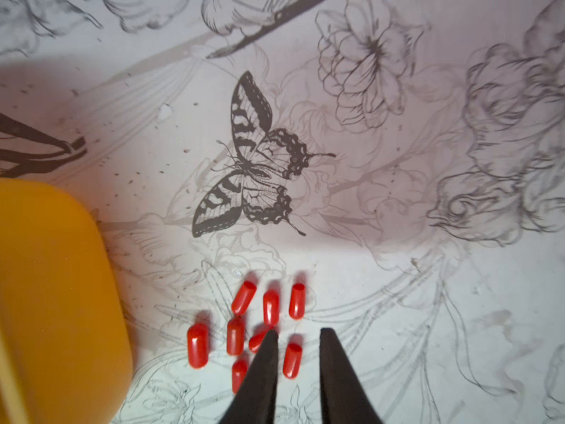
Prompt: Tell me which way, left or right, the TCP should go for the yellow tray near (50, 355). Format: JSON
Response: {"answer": "left"}

